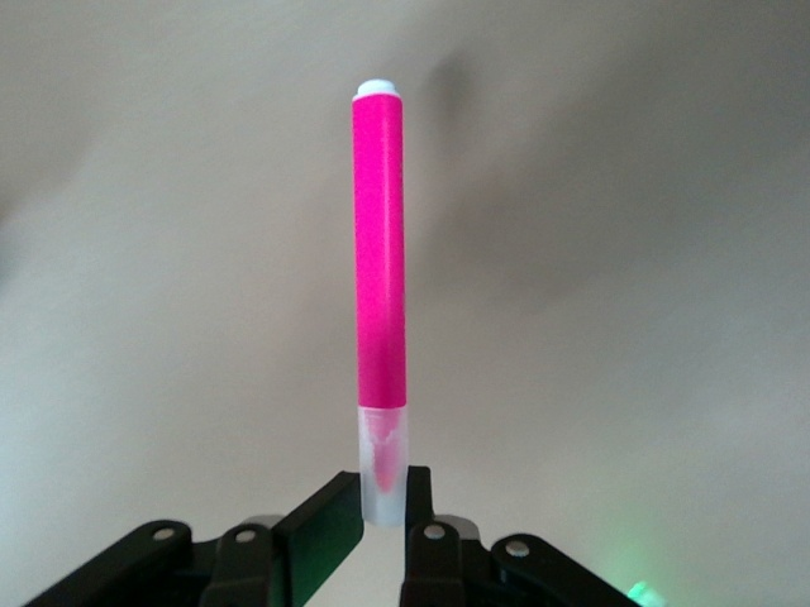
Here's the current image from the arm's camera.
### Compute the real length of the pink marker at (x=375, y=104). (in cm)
12.8

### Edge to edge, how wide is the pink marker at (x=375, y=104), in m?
0.013

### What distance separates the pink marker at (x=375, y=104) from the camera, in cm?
13.2

